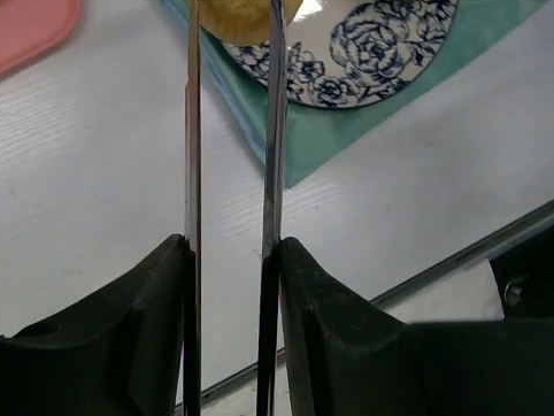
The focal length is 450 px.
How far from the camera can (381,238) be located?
38.0 centimetres

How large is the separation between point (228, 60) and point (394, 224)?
0.19m

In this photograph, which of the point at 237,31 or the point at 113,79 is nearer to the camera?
the point at 237,31

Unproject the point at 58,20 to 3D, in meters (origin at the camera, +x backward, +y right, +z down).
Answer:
(-0.270, -0.138, -0.118)

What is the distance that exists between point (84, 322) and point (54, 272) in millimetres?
247

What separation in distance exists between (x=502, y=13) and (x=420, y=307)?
0.26 meters

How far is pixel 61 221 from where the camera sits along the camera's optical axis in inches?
11.37

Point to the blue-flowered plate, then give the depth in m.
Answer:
(370,71), 0.341 m

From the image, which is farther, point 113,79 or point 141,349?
point 113,79

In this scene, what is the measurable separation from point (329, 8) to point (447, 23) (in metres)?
0.10

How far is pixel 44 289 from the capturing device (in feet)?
0.95

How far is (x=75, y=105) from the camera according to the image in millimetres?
282

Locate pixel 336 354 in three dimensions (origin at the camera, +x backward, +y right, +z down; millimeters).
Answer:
(-57, 7, 18)

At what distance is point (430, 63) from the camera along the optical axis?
365mm

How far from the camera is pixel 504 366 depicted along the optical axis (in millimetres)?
33

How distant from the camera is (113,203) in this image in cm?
29.9

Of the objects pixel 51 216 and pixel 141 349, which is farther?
pixel 51 216

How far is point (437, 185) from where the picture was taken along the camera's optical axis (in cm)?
39.3
